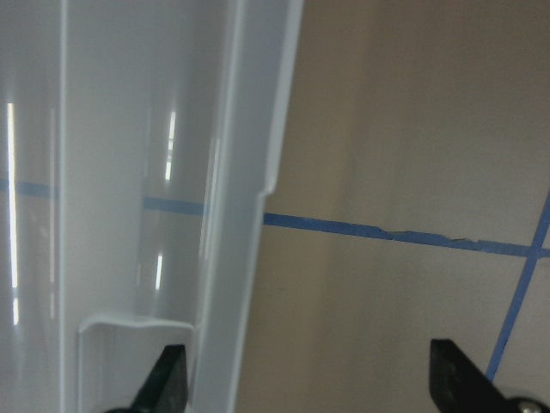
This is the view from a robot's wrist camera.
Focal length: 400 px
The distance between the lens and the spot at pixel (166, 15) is 0.270 m.
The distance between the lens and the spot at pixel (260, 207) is 0.312 m.
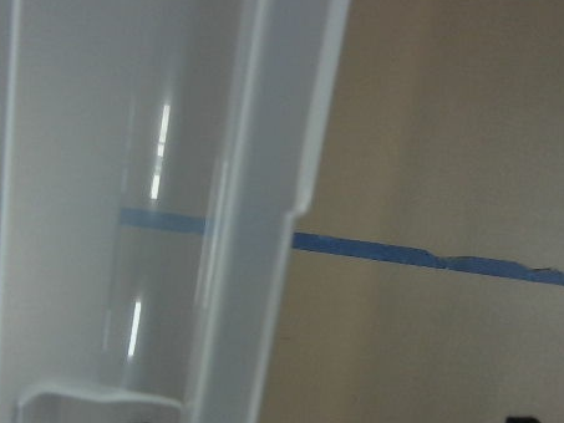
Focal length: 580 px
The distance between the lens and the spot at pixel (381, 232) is 0.317 m.
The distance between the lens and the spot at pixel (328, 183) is 0.309 m.
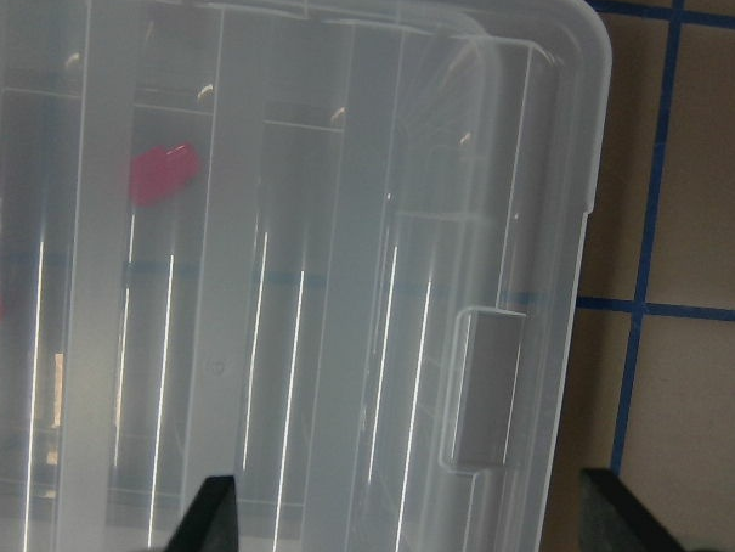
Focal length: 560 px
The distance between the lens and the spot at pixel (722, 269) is 0.475 m.
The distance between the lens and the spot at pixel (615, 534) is 0.124 m.
